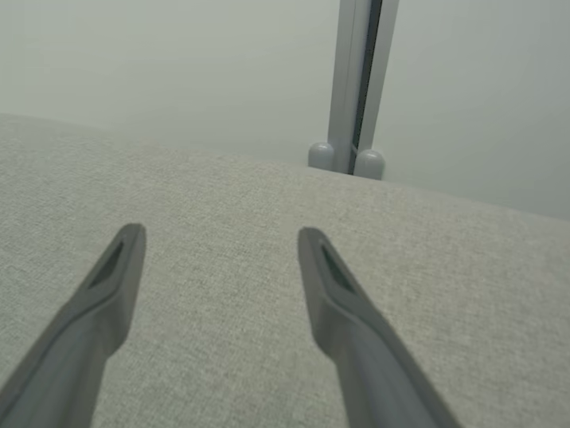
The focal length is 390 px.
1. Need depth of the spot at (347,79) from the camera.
21.3 in or so.
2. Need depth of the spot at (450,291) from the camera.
8.3 in or so.
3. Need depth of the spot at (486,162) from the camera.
21.2 in or so.
